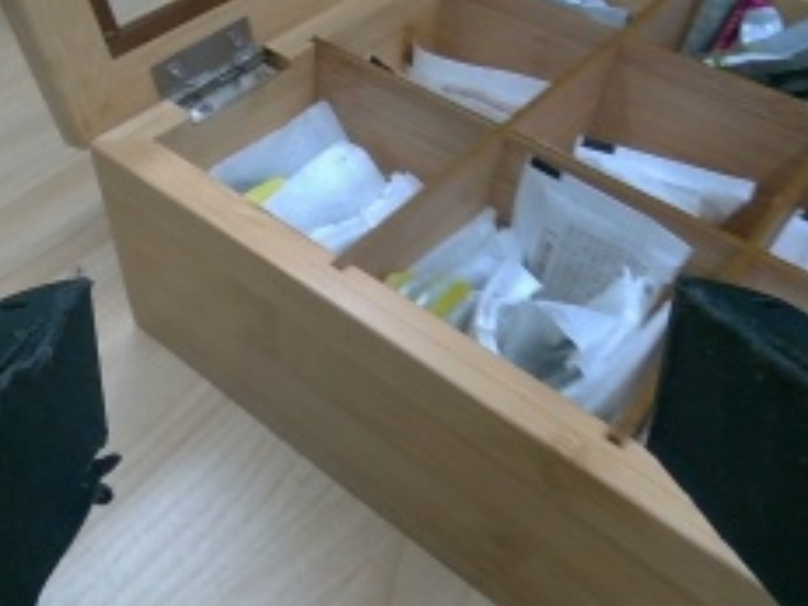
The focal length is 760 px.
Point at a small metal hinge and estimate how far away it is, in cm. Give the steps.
Position in the image: (208, 75)
Endpoints: (196, 45), (229, 99)
Size in pixels = √((229 - 196)² + (99 - 45)²) = 63 px
Actual size ≈ 1.8 cm
Distance = focal length · actual size / size in pixels = 760 · 1.8 / 63 = 21.7 cm
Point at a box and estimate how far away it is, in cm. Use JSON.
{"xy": [522, 485], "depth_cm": 16.0}
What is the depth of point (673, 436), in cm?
8.0
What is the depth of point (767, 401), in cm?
6.5
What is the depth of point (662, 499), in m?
0.138
